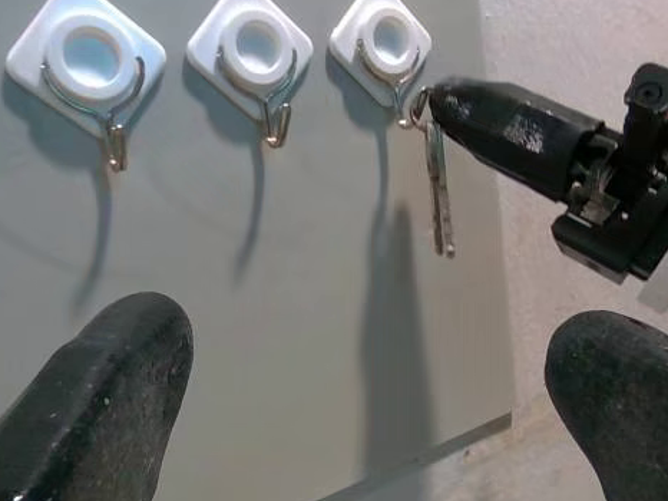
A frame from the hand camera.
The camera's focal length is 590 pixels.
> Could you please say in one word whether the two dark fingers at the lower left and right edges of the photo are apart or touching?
Apart
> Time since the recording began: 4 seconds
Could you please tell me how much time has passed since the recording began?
4 seconds
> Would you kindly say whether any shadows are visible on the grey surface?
Yes, there are shadows.
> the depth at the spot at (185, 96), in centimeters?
22.1
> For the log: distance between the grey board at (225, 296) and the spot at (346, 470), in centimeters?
10.5
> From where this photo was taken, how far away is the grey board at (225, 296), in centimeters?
23.3
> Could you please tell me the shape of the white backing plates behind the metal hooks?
Diamond-shaped, with rounded corners
